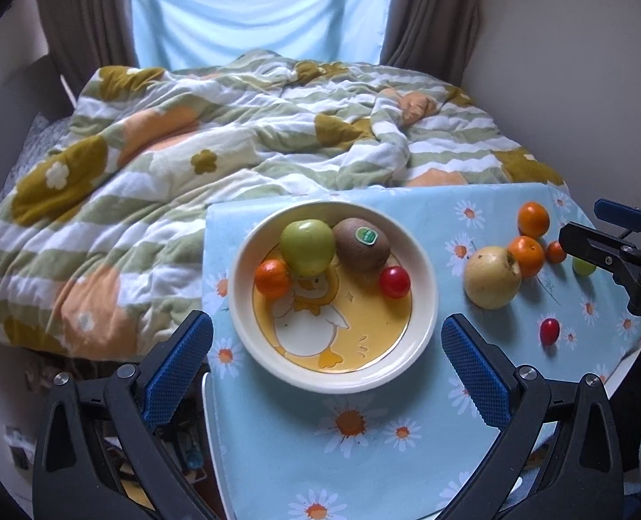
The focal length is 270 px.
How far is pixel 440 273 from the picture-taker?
0.302 metres

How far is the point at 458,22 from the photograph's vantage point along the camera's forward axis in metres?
0.852

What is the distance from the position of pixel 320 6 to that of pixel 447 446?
5.223 ft

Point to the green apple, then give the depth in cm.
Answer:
(307, 246), 24.8 cm

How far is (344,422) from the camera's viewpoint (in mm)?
218

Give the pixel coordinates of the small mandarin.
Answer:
(272, 278)

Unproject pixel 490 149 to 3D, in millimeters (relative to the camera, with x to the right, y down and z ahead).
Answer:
(540, -340, 693)

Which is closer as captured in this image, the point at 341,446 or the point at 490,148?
the point at 341,446

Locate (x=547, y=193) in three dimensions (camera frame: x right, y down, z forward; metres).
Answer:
(0.466, -0.124, 0.405)

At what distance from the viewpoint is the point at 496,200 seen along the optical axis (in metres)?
0.375

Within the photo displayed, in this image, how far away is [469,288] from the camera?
10.55 inches

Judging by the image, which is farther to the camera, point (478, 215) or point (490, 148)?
point (490, 148)

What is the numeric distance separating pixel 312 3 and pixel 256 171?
1.065 metres

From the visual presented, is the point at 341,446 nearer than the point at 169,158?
Yes

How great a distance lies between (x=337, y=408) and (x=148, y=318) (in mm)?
397

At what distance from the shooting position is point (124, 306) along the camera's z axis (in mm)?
425

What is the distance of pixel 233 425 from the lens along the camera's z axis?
0.206 metres

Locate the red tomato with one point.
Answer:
(395, 282)

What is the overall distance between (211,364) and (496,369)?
0.231 m

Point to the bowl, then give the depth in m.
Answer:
(423, 315), 0.247 m

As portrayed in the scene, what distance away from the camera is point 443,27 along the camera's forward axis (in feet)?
2.968

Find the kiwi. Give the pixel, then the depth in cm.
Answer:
(360, 245), 26.4 cm
